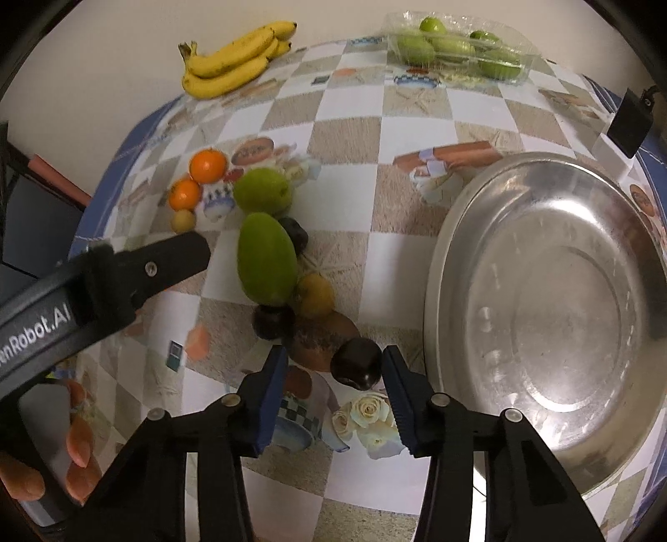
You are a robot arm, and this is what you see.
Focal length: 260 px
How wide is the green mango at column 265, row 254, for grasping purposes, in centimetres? 3.5
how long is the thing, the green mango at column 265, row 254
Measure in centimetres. 5.3
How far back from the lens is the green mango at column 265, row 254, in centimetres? 13.5
